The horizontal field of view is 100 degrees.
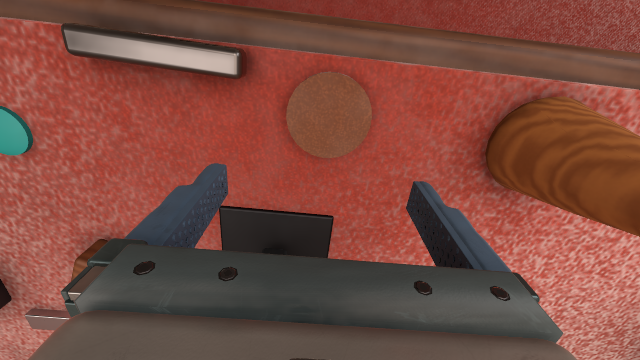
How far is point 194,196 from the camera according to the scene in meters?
0.123

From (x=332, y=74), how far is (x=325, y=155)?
76 millimetres

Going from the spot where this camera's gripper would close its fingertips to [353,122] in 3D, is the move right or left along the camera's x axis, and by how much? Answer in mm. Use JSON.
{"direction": "right", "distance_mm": 32}

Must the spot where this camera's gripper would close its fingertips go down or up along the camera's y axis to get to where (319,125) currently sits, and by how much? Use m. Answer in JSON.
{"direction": "up", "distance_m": 0.056}

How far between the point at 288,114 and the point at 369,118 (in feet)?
0.248

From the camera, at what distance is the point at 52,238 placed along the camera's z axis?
324mm

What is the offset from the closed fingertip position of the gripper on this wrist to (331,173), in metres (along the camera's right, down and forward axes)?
(0.012, -0.011, 0.119)

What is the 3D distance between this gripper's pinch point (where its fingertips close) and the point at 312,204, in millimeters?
138

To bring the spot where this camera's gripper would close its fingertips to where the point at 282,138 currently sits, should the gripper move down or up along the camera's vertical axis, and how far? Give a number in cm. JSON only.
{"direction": "up", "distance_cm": 4.5}

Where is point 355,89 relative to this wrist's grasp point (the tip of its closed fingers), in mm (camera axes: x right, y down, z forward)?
(32, -85, 75)

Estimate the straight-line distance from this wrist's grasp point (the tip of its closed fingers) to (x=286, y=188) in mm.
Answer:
132

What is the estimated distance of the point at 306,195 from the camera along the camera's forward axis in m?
0.294

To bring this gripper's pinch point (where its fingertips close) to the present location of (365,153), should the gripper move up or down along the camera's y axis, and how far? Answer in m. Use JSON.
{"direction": "up", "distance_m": 0.031}

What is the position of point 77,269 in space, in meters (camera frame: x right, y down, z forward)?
(-0.264, 0.097, 0.292)

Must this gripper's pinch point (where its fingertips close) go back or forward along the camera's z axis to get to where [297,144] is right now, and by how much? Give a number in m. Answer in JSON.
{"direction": "forward", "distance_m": 0.099}

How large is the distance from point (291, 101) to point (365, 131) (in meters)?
0.075

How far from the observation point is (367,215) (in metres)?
0.305

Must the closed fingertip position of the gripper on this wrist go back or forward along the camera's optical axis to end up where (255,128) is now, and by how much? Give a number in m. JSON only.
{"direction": "forward", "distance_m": 0.098}

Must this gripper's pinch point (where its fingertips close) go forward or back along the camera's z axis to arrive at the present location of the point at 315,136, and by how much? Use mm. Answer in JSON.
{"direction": "forward", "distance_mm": 95}

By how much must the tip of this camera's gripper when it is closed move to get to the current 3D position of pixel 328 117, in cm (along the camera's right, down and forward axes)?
(0.8, -6.3, 8.7)
